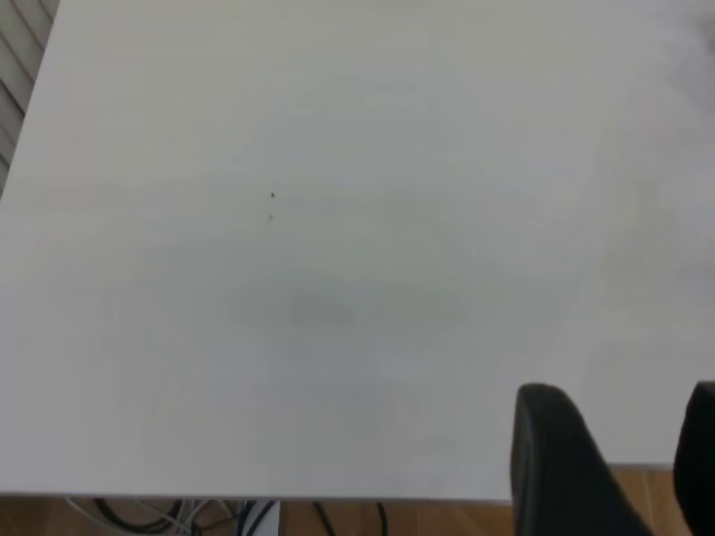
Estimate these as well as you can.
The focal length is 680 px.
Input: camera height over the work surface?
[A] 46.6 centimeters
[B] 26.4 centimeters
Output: A
